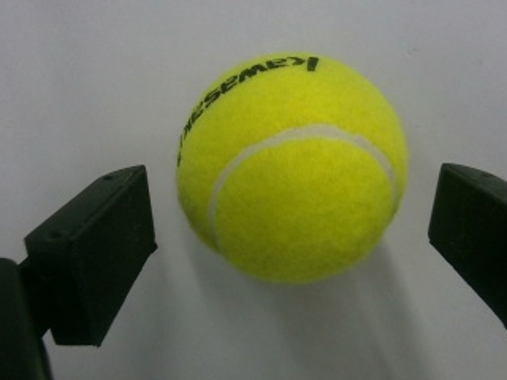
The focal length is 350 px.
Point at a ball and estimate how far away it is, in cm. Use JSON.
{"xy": [292, 167], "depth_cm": 7.3}
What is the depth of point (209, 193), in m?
0.082
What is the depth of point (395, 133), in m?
0.085
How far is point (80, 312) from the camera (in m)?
0.068
